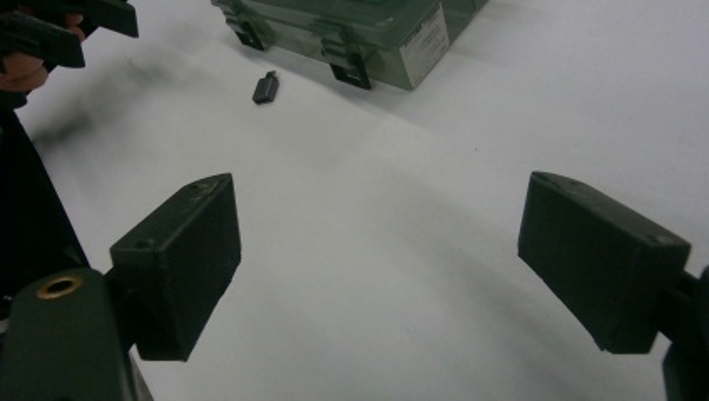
Query: The spot at pixel x=57, y=82 or the spot at pixel x=485, y=241: which one is nearer the camera?
Result: The spot at pixel x=485, y=241.
Query: Figure out whether the spot at pixel x=87, y=226 or the spot at pixel x=260, y=241 is nearer the camera.
Result: The spot at pixel x=260, y=241.
Query: Determine the distance from the spot at pixel x=87, y=226 to the spot at pixel x=572, y=45.
Result: 13.2 inches.
